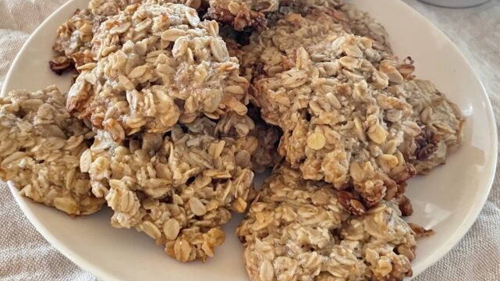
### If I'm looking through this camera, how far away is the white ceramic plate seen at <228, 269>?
about 37.1cm

